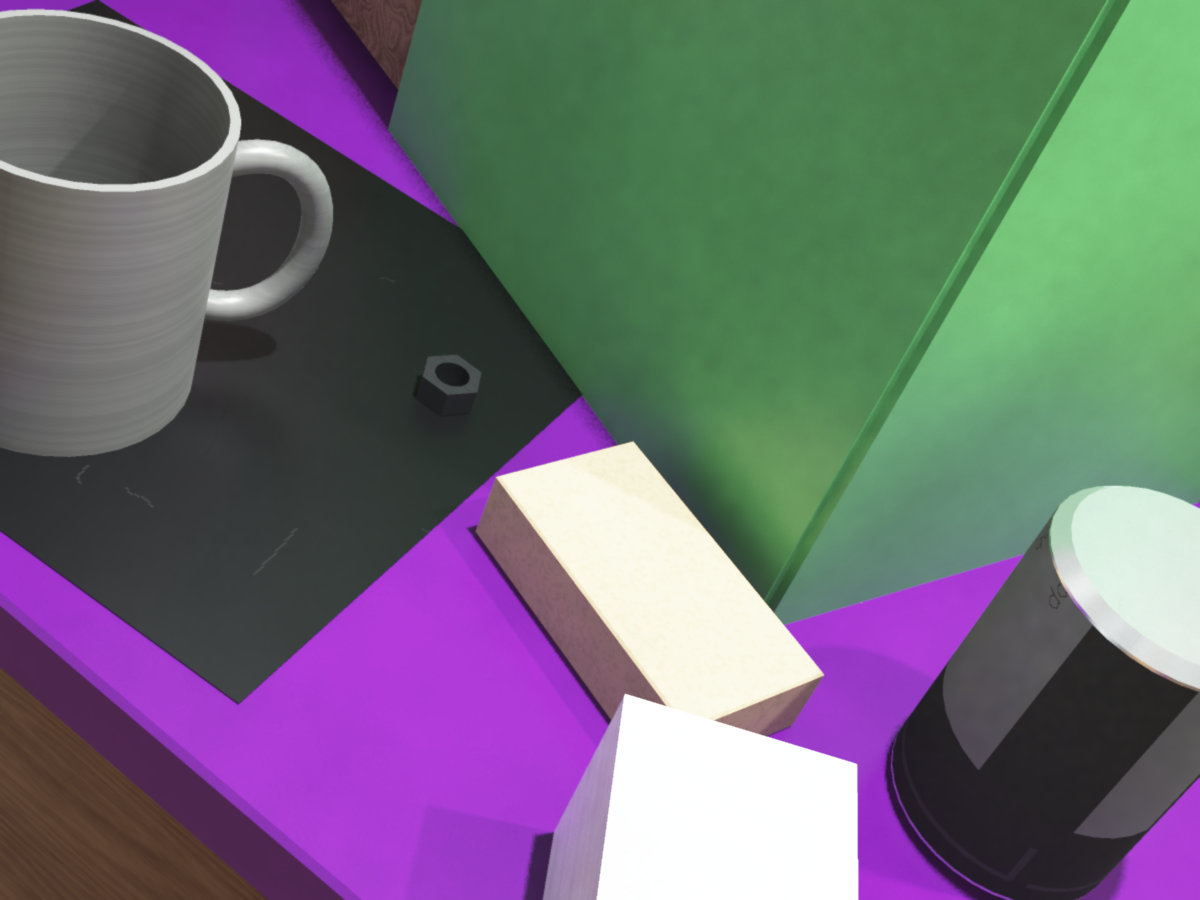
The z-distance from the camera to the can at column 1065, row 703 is 42.7 cm.
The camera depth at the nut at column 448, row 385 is 55.0 cm.
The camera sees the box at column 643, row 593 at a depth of 48.5 cm.
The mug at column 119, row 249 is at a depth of 44.0 cm.
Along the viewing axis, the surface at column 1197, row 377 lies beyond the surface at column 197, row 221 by 10.8 cm.
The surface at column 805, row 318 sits 48.2 cm from the camera.
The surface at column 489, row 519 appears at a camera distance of 51.0 cm.
